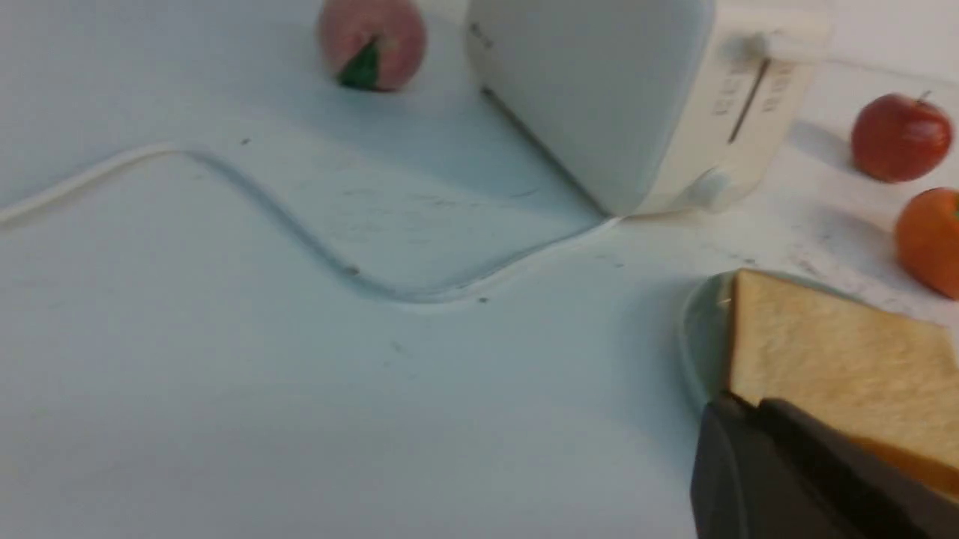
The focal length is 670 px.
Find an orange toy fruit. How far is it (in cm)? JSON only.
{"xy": [927, 225], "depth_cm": 46.5}
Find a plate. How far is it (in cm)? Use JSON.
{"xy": [704, 315], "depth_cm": 37.5}
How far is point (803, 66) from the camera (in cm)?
37.9
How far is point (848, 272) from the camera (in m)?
0.499
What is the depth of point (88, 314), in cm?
28.0
